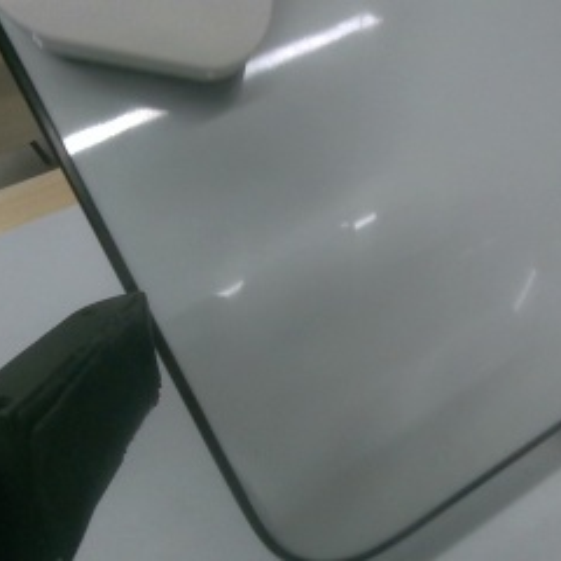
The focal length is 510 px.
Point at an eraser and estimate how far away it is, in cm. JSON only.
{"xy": [146, 29], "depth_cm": 12.7}
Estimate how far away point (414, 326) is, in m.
0.159
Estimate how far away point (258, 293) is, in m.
0.141
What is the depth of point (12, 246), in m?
0.310
